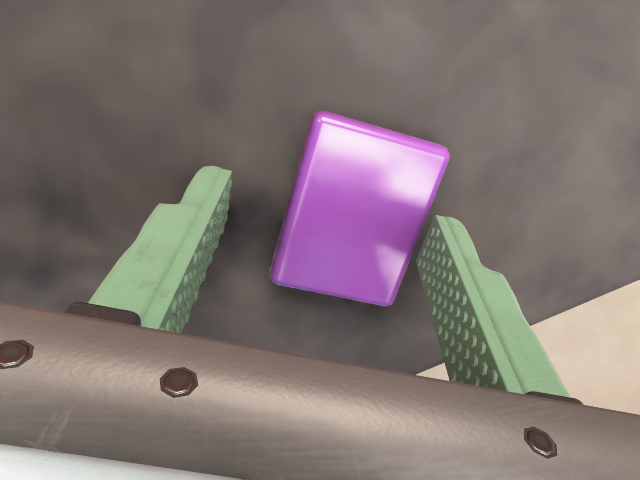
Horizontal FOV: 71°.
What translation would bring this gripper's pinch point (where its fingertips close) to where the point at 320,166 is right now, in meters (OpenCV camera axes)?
(-0.003, -0.016, -0.010)

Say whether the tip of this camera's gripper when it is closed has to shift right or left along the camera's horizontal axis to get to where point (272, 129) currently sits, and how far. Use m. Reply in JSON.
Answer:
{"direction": "left", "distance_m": 0.019}

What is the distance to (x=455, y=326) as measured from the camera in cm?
11.6

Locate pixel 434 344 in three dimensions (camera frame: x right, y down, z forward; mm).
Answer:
(48, 44, 187)

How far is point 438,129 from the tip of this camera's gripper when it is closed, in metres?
0.05

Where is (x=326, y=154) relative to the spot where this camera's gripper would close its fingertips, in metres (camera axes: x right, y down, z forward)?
(-0.001, -0.020, -0.011)

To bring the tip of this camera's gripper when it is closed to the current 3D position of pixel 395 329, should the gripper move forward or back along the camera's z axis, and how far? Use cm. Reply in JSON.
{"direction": "forward", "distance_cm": 3.0}

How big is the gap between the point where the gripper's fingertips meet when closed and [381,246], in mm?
21

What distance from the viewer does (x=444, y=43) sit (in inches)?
5.61

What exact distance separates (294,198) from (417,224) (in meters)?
0.04

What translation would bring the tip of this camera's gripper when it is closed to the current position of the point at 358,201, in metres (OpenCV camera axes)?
(0.010, -0.005, -0.004)

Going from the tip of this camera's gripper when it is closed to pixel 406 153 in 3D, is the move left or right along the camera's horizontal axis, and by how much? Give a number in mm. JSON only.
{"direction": "right", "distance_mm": 25}

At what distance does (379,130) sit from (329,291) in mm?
59

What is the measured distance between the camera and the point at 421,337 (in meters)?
0.18

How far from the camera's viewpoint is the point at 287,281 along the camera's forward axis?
0.16 meters

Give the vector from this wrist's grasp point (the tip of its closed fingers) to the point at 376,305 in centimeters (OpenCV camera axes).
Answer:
(1.9, 3.3, 2.4)

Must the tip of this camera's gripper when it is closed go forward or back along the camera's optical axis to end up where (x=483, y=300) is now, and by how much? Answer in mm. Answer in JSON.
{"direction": "back", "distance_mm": 40}

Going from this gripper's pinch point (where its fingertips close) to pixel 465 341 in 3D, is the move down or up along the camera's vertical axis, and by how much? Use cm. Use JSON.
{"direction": "down", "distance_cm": 3.3}

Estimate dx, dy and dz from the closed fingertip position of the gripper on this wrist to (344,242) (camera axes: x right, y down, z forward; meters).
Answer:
(0.005, 0.008, 0.001)

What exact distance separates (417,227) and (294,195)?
0.04 m
